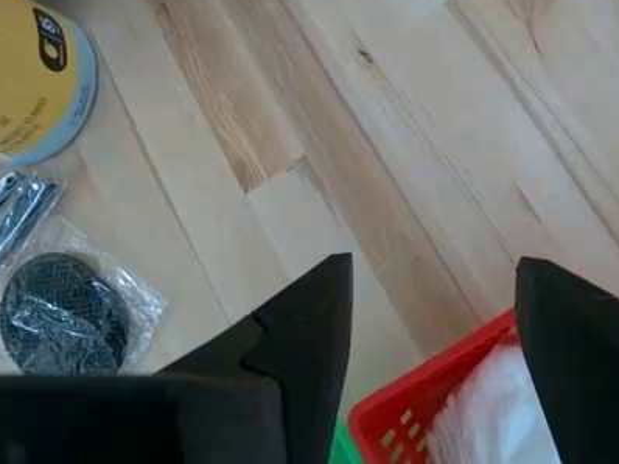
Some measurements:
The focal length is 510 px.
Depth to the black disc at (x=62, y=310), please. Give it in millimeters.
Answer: roughly 299 mm
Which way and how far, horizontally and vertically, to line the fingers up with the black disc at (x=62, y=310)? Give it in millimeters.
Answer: left: 203 mm, then down: 119 mm
